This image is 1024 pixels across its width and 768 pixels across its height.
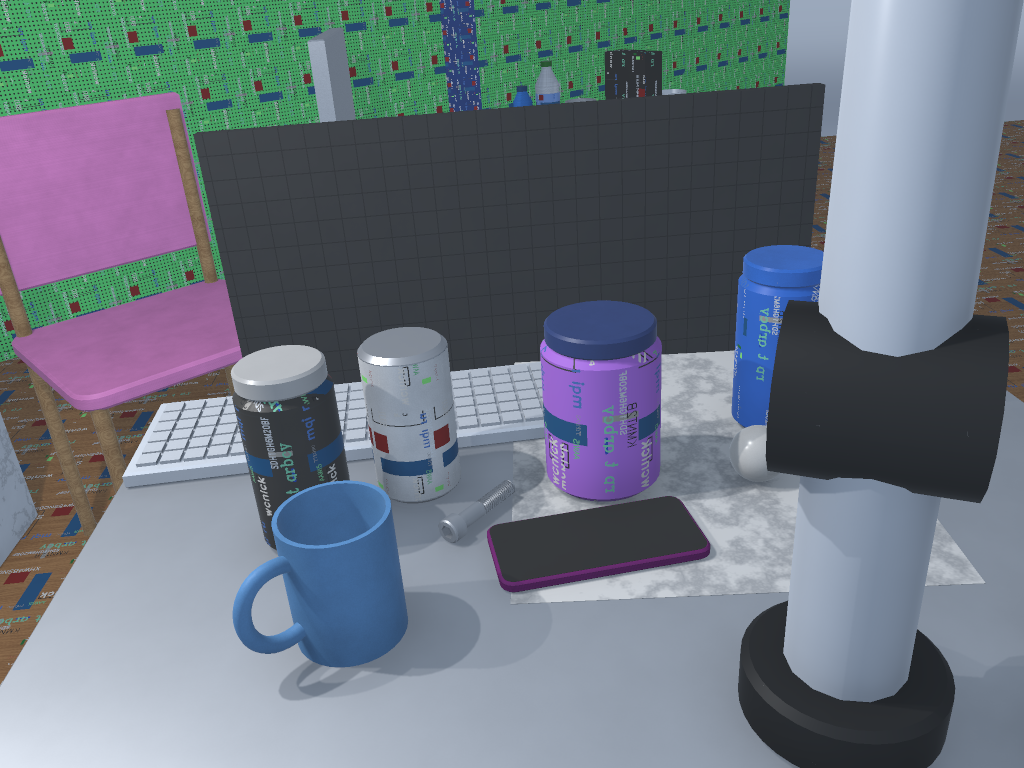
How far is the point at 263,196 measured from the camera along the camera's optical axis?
108.5 centimetres

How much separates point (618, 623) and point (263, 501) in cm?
25.2

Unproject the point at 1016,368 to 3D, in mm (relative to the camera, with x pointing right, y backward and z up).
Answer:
(1324, -2255, 41)

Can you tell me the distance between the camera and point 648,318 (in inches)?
24.20

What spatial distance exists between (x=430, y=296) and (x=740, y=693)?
2.610ft

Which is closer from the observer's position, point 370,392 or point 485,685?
point 485,685

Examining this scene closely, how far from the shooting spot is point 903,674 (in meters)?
0.417

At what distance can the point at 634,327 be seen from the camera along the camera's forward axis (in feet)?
1.973

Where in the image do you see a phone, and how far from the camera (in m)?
(595, 543), 0.583 m

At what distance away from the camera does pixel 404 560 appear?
594 mm

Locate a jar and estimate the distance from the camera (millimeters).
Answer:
(287, 425), 556 millimeters

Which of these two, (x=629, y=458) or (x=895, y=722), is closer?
(x=895, y=722)

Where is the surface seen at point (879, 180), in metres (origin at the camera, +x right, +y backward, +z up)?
(0.141, -0.329, 0.078)

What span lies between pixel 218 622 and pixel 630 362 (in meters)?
0.320

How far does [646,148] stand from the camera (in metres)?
1.100

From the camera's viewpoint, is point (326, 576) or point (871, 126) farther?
point (326, 576)

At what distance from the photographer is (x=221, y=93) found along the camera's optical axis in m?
2.987

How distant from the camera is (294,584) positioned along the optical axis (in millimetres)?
487

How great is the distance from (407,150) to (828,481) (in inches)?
32.36
